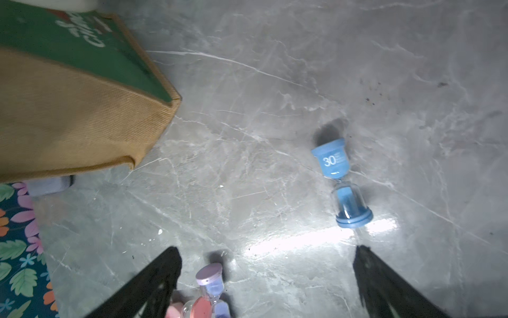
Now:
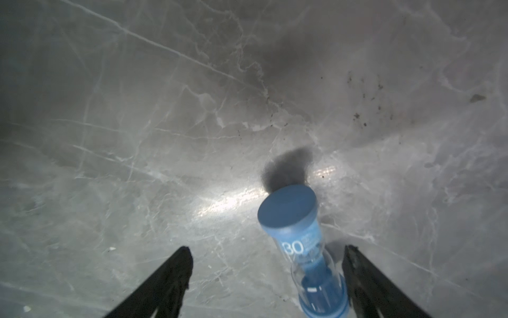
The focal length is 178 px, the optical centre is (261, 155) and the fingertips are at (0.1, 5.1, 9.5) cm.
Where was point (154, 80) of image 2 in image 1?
[265, 89]
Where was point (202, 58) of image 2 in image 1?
[288, 78]
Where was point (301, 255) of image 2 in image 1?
[335, 177]
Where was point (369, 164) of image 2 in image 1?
[380, 128]
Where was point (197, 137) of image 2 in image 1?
[280, 115]
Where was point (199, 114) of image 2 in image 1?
[283, 104]
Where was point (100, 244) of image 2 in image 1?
[216, 182]
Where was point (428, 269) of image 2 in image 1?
[448, 218]
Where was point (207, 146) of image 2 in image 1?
[284, 120]
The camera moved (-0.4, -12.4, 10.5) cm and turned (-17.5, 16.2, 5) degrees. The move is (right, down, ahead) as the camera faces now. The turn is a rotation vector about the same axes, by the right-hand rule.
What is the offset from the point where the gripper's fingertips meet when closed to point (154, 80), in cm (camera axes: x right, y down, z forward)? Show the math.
Match in image 1: (265, 89)
Lens distortion: small, but non-square pixels can throw off triangulation
Depth by eye ~ 12.8 cm
Right of the camera ~ -7.7 cm
Down from the camera ~ -5.0 cm
Offset = (right, down, depth) - fingertips = (-7.7, -5.0, 12.8) - (0.1, 5.1, 9.5) = (-7.8, -10.1, 3.3) cm
Between the fingers? no
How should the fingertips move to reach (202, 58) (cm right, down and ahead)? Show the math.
Match in image 1: (288, 78)
Lens distortion: small, but non-square pixels can throw off triangulation
Depth by eye ~ 12.1 cm
Right of the camera ~ -4.0 cm
Down from the camera ~ -6.2 cm
Offset = (right, down, depth) - fingertips = (-4.0, -6.2, 12.1) - (0.1, 5.1, 9.5) = (-4.1, -11.3, 2.6) cm
Between the fingers? no
